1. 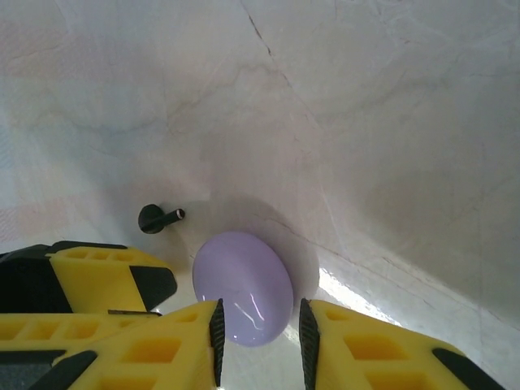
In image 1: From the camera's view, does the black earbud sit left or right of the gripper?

left

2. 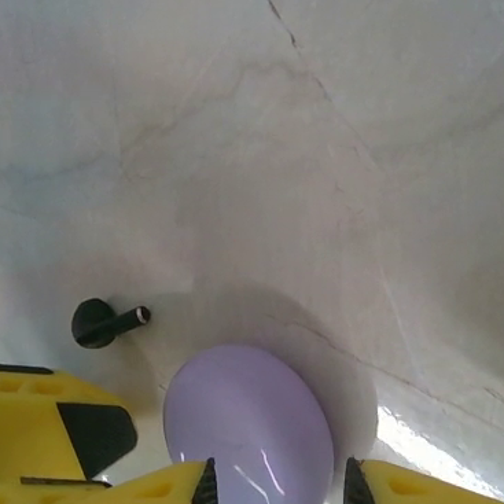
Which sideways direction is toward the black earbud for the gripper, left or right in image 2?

left

